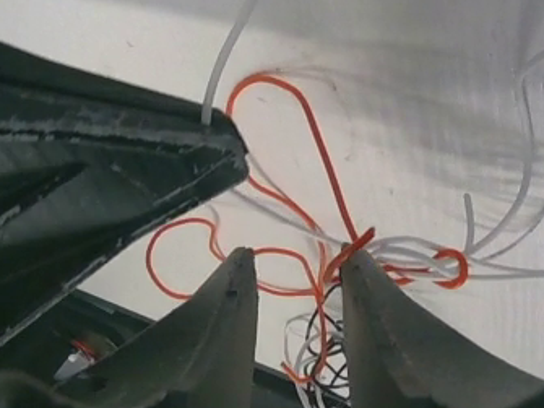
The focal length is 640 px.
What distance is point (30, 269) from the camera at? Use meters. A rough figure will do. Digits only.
0.13

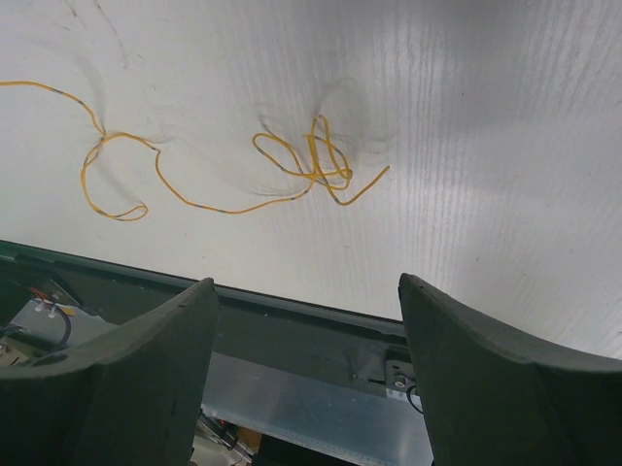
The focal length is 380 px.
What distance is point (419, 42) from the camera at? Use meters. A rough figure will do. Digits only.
0.14

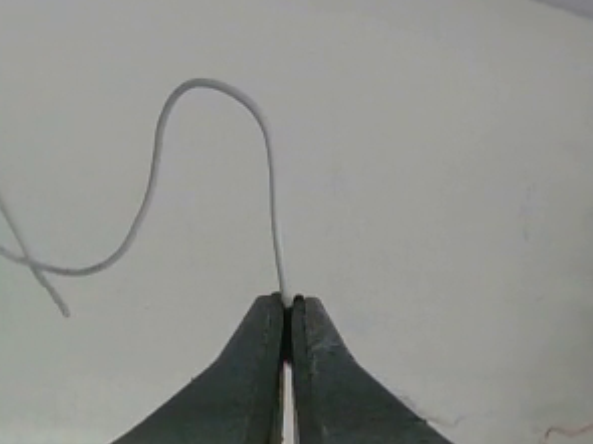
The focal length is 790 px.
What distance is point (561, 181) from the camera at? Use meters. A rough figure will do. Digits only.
0.83

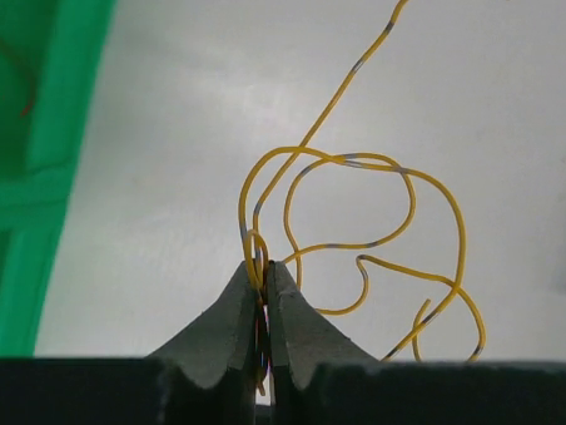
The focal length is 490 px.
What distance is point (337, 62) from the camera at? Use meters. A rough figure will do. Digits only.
0.28

